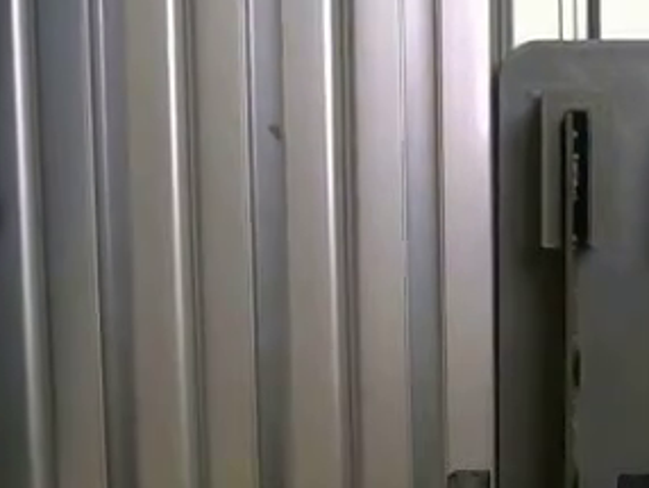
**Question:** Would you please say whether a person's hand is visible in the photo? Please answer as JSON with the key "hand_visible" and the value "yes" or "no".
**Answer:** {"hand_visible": "no"}

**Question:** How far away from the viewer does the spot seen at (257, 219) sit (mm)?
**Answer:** 237 mm

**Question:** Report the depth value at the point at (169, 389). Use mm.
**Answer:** 241 mm

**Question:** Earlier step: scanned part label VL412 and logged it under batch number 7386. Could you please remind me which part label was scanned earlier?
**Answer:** Part label VL412

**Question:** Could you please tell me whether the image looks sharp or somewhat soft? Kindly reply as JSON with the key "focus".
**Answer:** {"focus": "somewhat soft"}

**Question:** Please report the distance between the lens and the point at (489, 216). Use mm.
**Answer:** 223 mm

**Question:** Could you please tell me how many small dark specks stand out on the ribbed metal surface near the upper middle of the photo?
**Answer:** There is one small dark speck.

